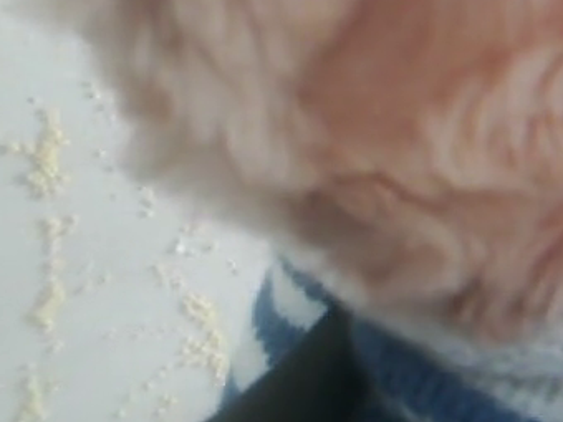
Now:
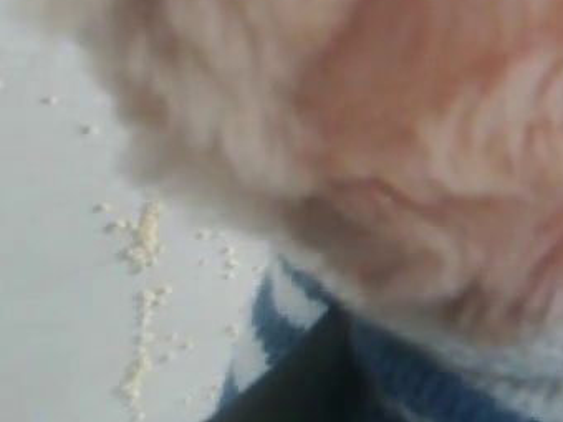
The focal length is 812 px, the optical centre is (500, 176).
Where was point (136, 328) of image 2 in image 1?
[44, 255]
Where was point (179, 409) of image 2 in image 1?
[103, 343]
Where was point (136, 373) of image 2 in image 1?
[49, 300]
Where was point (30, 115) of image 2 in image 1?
out of view
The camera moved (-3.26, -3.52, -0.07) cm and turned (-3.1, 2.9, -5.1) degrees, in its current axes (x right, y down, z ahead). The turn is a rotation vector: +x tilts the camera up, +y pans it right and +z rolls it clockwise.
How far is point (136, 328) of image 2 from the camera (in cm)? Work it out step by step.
In image 1: (44, 255)
Lens distortion: too large to triangulate
Depth: about 18.1 cm
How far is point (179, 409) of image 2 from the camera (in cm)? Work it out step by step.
In image 1: (103, 343)
Lens distortion: small
With the camera's turn undone = (103, 343) rotated by (3.1, -2.9, 5.1) degrees = (43, 263)
Disparity in y = 263 - 409 = -146 px
Pixels from centre = 263 - 176 = 87 px
Depth = (focal length * move down - pixels from centre * move ahead) / disparity = (812 * (-3.52) - 87 * (-0.07)) / (-146) = (-2858.24 - (-6.09)) / (-146) = -2852.15 / (-146) = 19.5 cm
